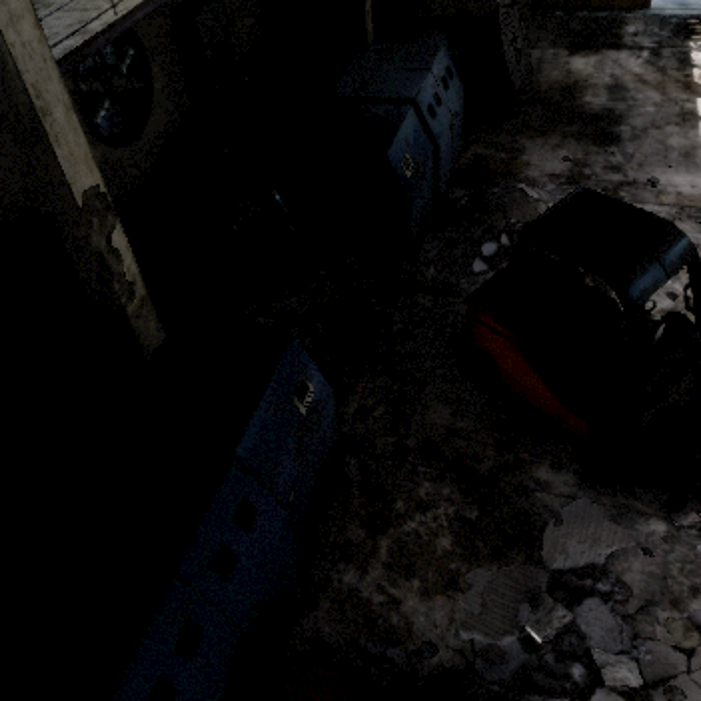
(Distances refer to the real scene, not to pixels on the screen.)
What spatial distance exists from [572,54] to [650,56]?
5.11ft

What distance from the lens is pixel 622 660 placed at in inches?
228

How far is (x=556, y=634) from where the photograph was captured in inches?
239

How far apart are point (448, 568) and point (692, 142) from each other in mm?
8989

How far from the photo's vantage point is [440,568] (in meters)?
6.57

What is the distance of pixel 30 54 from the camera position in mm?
5318

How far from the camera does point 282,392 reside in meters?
6.18

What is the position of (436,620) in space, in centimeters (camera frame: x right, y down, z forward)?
(76, 248, 624)

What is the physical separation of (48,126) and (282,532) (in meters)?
4.34

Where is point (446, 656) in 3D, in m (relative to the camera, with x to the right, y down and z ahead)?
(0.82, 2.70, 6.02)

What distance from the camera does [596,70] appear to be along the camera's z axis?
1363 cm

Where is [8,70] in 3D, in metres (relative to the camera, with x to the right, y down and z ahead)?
(-3.04, -2.48, 5.26)

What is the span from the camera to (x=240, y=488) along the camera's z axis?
542 centimetres

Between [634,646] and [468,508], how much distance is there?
1811 millimetres

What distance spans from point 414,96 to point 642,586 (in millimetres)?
7099

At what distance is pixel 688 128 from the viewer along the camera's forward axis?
38.4ft

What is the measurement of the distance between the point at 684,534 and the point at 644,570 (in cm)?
59

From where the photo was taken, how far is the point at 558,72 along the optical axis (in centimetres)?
1374
